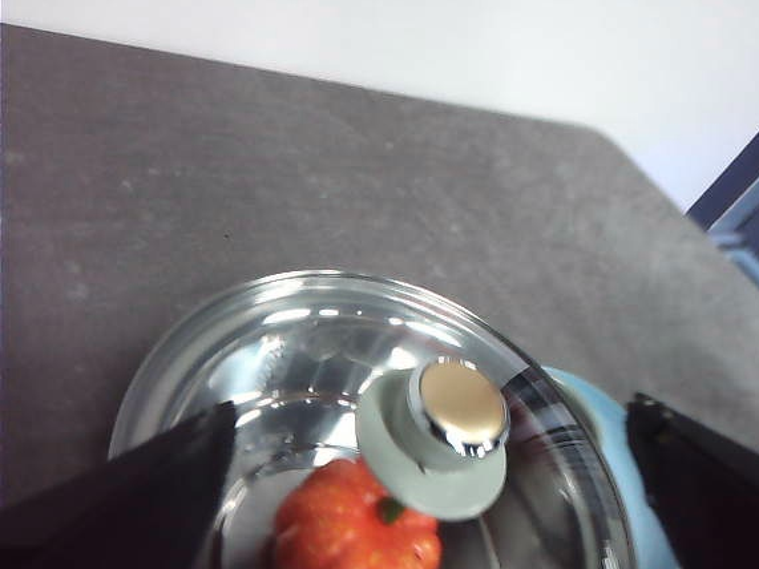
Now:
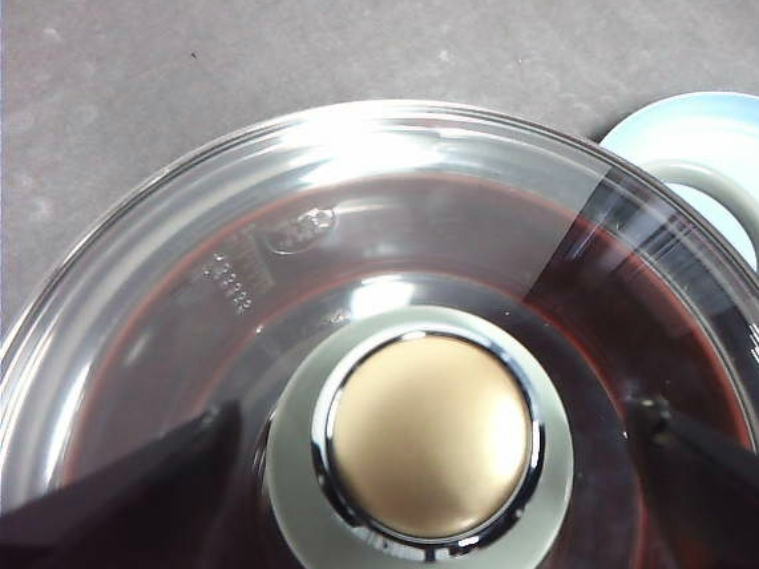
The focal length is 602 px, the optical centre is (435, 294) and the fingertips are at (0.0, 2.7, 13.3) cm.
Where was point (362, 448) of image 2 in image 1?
[434, 397]
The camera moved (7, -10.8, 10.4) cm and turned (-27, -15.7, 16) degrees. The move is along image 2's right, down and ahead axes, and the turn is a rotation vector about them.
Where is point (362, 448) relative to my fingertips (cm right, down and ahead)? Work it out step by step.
Match in image 1: (434, 397)
Lens distortion: small
Without the rotation = (434, 397) rotated by (27, 15.7, -16) degrees = (596, 78)
Disparity in y = 78 - 448 = -370 px
Pixels from centre = 78 - 294 = -216 px
Depth = (focal length * move down - pixels from centre * move ahead) / disparity = (602 * (-10.8) - (-216) * 10.4) / (-370) = (-6501.6 - (-2246.4)) / (-370) = -4255.2 / (-370) = 11.5 cm
Right of the camera = (x - centre x) * depth / focal length = (362 - 435) * 11.5 / 602 = -1.4 cm
Down from the camera = (y - centre y) * depth / focal length = (448 - 294) * 11.5 / 602 = 2.9 cm
From the fingertips = (right, down, depth) - fingertips = (-1.4, 2.9, 11.5) - (0.0, 2.7, 13.3) = (-1.4, 0.2, -1.8) cm
Would closing now pinch that exact spot? yes
